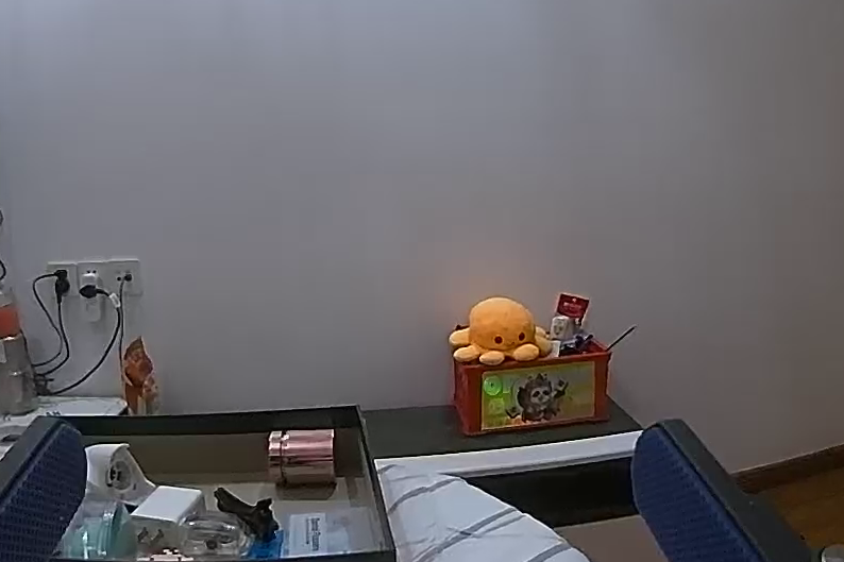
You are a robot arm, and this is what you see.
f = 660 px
From the look of it, the orange plush octopus is 1.32 m from the camera.
The physical width of the orange plush octopus comes out to 0.18 m.
